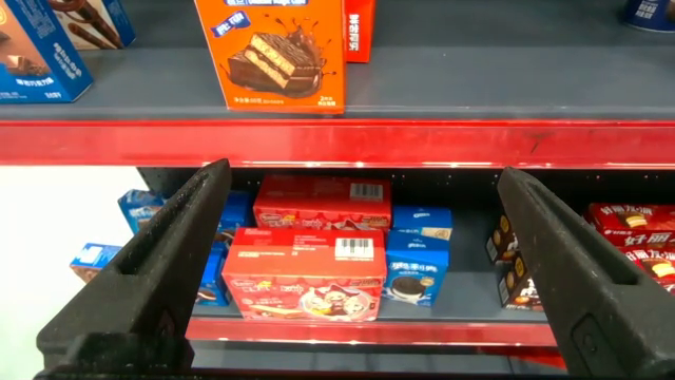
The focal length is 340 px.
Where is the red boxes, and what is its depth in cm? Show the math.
Position in the image: (306, 268)
Opposite edges: (223, 273), (385, 275)
Span in pixels = √((385 − 223)² + (275 − 273)²) = 162 px
Physical span ≈ 23.6 cm
Depth = focal length × physical span / span in pixels = 340 × 23.6 / 162 = 49.5 cm
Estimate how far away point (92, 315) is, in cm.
7.0
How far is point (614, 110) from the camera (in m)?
0.29
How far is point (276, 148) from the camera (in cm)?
30.4
